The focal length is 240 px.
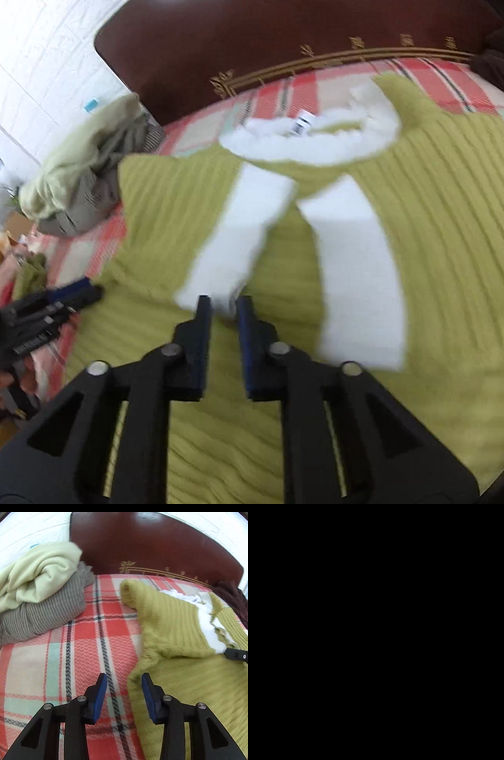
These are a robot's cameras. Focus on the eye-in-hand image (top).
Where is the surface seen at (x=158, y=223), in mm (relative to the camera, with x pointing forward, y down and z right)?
(173, -22, -71)

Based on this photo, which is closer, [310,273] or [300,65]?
[310,273]

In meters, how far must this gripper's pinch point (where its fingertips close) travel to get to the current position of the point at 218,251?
0.038

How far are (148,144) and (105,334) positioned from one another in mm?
296

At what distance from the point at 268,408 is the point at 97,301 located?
17.9cm

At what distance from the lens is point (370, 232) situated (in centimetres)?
10.6

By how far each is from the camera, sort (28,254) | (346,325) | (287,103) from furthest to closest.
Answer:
(28,254) → (287,103) → (346,325)

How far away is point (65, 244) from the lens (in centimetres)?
33.5

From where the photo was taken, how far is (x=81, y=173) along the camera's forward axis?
0.810 feet

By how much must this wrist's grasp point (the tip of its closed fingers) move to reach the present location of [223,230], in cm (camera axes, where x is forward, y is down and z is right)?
(1.9, -4.8, -0.4)

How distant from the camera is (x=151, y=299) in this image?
0.161 m

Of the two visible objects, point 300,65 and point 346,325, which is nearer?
point 346,325

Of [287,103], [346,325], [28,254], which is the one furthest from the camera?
[28,254]

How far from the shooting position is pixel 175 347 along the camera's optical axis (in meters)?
0.077

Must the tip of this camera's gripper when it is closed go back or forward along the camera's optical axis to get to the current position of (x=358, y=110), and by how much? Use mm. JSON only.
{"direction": "forward", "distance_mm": 31}

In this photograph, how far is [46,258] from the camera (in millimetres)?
371

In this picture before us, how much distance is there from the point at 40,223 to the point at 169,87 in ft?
1.121

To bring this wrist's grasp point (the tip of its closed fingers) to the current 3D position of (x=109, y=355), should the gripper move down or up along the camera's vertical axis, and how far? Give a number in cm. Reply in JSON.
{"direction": "down", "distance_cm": 4.7}

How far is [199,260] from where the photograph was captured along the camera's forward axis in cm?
14.7

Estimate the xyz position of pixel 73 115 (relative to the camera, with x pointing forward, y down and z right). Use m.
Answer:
(0.428, -0.365, -0.459)

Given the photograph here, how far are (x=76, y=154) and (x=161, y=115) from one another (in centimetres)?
20.4

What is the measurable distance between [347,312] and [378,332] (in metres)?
0.017

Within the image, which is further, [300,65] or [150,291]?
[300,65]

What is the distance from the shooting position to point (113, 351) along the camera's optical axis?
0.494 feet

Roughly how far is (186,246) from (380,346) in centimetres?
12.9

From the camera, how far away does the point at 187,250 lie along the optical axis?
0.155 meters

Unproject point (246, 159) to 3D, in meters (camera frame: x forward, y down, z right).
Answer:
(0.167, -0.067, -0.003)
